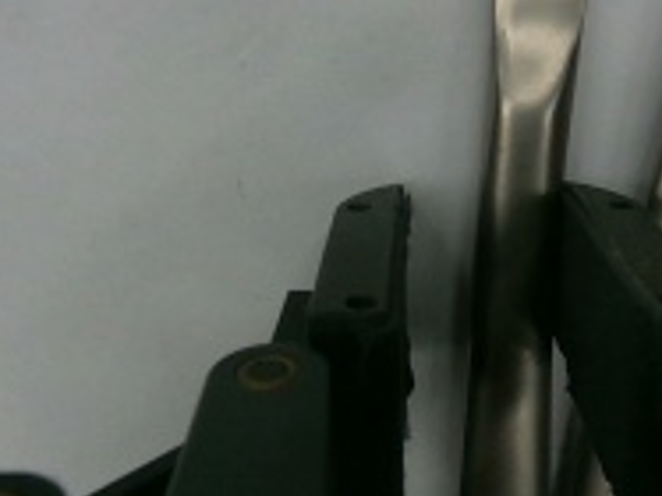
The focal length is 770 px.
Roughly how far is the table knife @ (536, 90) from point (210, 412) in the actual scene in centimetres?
approx 6.2 centimetres

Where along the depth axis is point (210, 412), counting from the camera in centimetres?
6.5 centimetres, roughly.

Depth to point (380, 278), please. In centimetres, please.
About 7.6 centimetres.

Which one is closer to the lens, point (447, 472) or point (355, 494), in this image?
Point (355, 494) sits closer.

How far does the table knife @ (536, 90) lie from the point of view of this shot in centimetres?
The depth is 10.0 centimetres.

